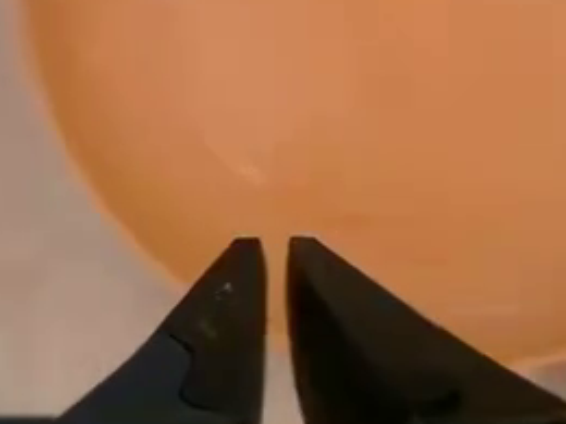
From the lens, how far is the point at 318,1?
0.243 m

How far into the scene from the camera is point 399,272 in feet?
0.784

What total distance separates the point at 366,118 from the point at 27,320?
13.6 centimetres

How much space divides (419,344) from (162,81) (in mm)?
187

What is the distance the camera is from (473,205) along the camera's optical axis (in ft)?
0.792

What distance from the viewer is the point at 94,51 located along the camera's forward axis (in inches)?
9.37

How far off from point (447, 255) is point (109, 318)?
0.115 metres

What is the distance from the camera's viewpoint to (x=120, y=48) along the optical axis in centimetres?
24.2

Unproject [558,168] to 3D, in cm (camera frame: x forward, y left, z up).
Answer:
(24.2, -9.0, 1.5)

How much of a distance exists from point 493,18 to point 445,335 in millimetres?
193

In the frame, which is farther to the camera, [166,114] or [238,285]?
[166,114]

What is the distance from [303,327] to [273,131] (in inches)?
6.05

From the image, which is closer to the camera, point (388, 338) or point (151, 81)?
point (388, 338)

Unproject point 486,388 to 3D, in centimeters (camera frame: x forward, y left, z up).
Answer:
(6.6, -1.8, -1.6)

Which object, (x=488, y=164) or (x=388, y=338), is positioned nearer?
(x=388, y=338)

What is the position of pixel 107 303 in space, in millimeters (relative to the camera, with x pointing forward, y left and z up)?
(240, 60, -31)

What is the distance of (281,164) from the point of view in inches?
9.51

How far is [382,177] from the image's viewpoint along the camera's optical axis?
242mm

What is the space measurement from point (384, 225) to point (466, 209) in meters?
0.028

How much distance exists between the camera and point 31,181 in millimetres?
241

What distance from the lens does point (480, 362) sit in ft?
0.234
